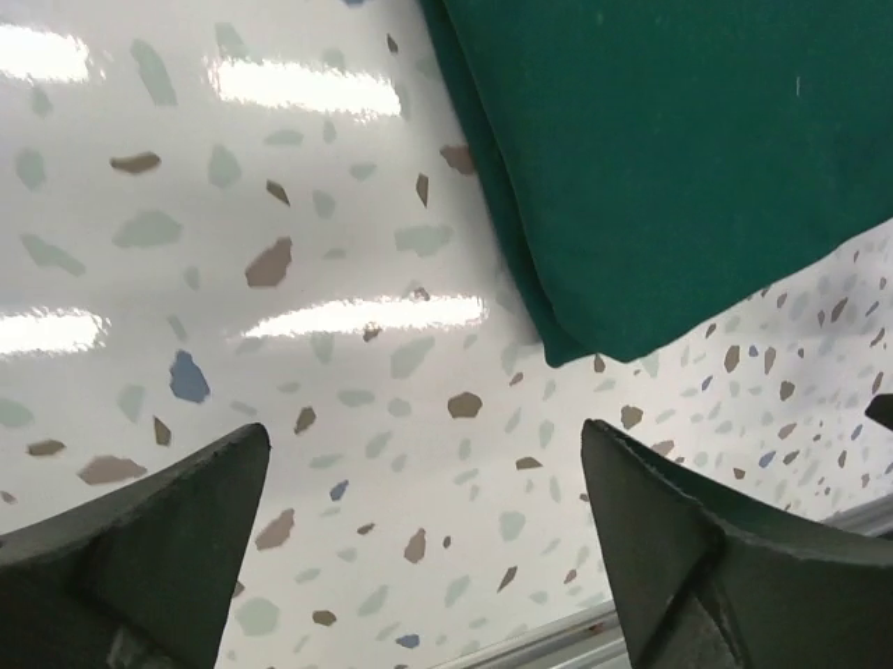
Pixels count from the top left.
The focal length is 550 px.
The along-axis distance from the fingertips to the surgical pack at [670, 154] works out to 5.2 in.
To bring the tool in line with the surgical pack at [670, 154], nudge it right.
